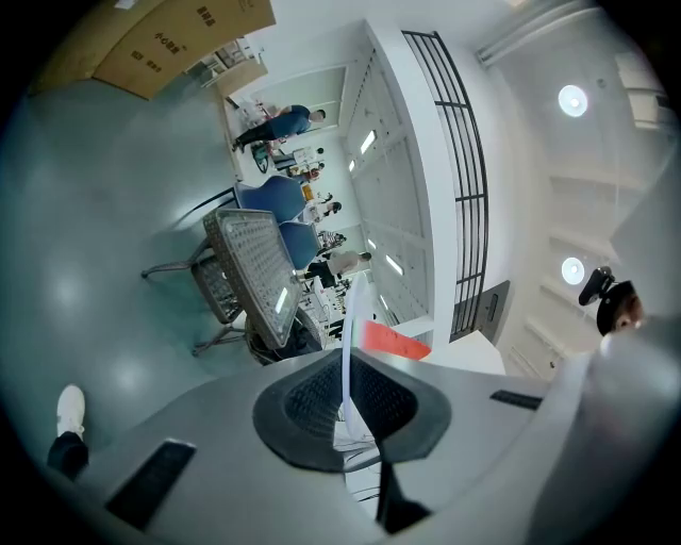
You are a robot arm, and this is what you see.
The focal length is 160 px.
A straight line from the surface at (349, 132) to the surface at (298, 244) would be 6.27m long.
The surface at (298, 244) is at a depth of 1.44m.
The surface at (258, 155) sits 3.03m from the camera.
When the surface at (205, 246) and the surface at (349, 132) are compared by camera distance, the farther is the surface at (349, 132).
